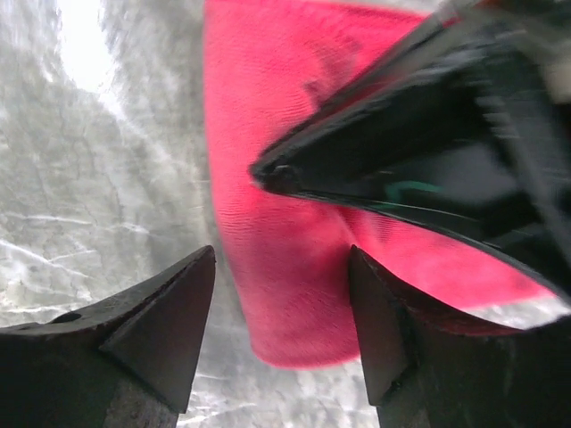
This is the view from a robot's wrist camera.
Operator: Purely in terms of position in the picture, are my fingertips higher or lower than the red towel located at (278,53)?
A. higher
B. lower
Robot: B
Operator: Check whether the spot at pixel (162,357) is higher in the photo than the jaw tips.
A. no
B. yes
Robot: A
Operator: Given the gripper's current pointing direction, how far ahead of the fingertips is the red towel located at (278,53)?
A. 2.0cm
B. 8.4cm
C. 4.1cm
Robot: C
